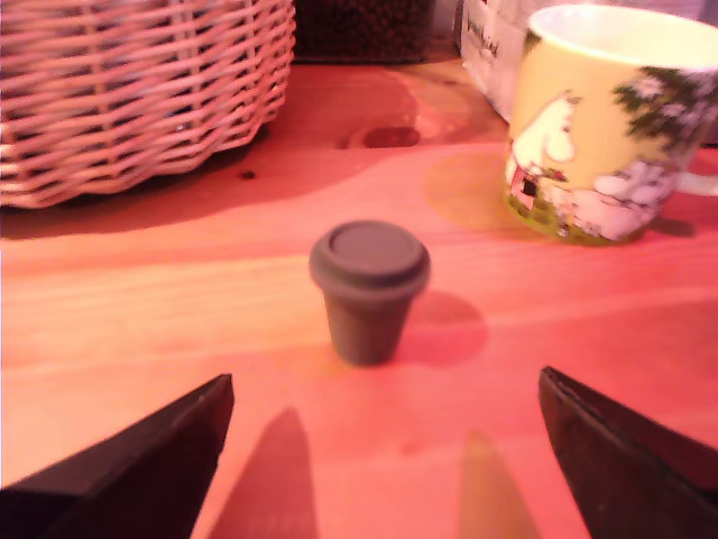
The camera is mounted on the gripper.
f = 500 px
Taking image rows numbered from the bottom, is the row of the green-and-yellow mug minus the row of the blackish capsule at (x=369, y=286) positive or negative?
(A) positive
(B) negative
Answer: A
Which side of the blackish capsule at (x=369, y=286), left or right in the camera view, faces away from the green-and-yellow mug?
(A) left
(B) right
Answer: A
If the blackish capsule at (x=369, y=286) rolls and bumps the green-and-yellow mug, does the green-and-yellow mug get pushed left or right as the camera sees it?
(A) right
(B) left
Answer: A
